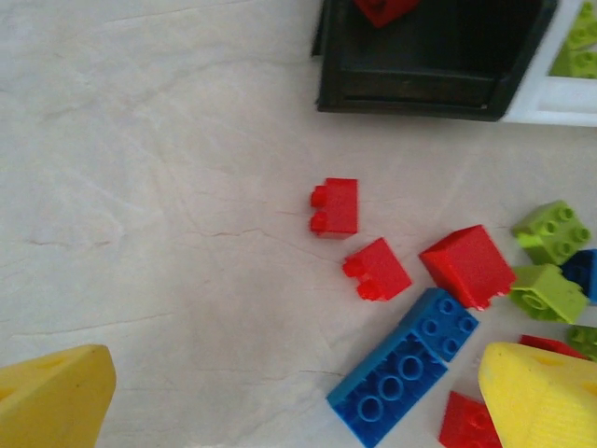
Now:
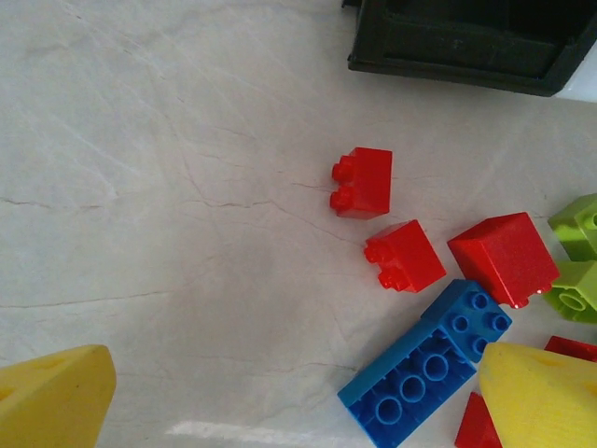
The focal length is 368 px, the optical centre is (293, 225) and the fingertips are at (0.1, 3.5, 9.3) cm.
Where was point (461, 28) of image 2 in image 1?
[409, 71]
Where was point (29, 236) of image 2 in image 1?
[51, 271]
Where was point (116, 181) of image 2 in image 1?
[123, 220]
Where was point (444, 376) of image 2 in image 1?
[419, 375]
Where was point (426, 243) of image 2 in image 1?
[393, 257]
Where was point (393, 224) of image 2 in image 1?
[366, 242]
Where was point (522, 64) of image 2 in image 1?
[466, 97]
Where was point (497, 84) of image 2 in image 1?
[448, 114]
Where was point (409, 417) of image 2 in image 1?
[390, 414]
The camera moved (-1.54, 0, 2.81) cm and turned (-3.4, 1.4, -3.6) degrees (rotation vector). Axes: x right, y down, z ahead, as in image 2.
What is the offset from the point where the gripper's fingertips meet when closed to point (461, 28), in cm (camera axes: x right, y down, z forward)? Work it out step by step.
Same point in image 1: (409, 71)
Lens distortion: small
With the camera's turn undone = (409, 71) rotated by (3.4, -1.4, 3.6) degrees = (412, 54)
Shift in x = 412 - 461 = -49 px
Pixels from centre = 412 - 293 = 119 px
Depth = (focal length * move right - pixels from centre * move ahead) / shift = (368 * (-1.54) - 119 * 2.81) / (-49) = (-566.72 - 334.39) / (-49) = -901.11 / (-49) = 18.4 cm
Right of the camera ≈ 8.5 cm
Down from the camera ≈ -10.0 cm
From the fingertips = (right, down, depth) - fingertips = (8.5, -10.0, 18.4) - (0.1, 3.5, 9.3) = (8.4, -13.5, 9.1) cm
Would the fingertips close on that exact spot? no
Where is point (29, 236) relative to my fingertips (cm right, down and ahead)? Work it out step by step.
Same point in image 1: (51, 271)
Lens distortion: small
With the camera's turn undone = (51, 271) rotated by (3.4, -1.4, 3.6) degrees = (37, 234)
Shift in x = 37 - 29 = 8 px, too small to triangulate
Depth ≈ 18.6 cm
Right of the camera ≈ -13.5 cm
Down from the camera ≈ 0.6 cm
From the fingertips = (right, down, depth) - fingertips = (-13.5, 0.6, 18.6) - (0.1, 3.5, 9.3) = (-13.6, -2.9, 9.3) cm
Would the fingertips close on that exact spot? no
